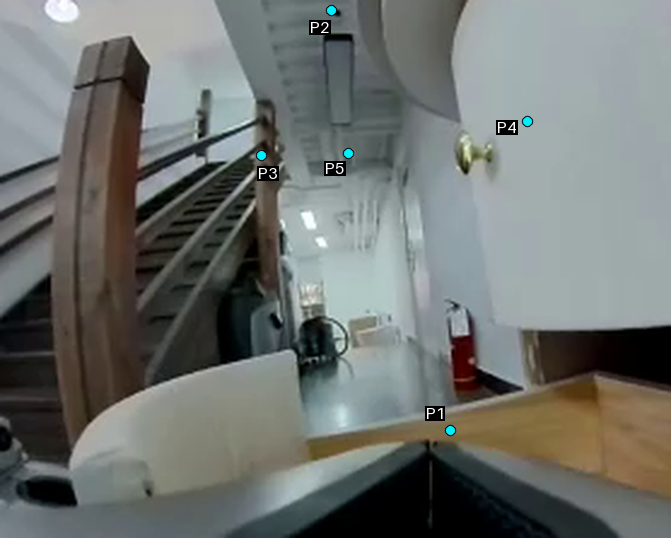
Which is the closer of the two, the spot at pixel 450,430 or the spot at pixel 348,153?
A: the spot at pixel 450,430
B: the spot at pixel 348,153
A
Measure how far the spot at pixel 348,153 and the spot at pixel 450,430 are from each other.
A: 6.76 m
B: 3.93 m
B
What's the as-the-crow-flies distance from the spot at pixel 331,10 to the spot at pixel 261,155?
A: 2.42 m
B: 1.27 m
B
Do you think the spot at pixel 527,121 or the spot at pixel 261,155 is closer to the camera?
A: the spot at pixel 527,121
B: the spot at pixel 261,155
A
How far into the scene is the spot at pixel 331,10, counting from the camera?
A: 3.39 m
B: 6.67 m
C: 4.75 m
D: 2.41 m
D
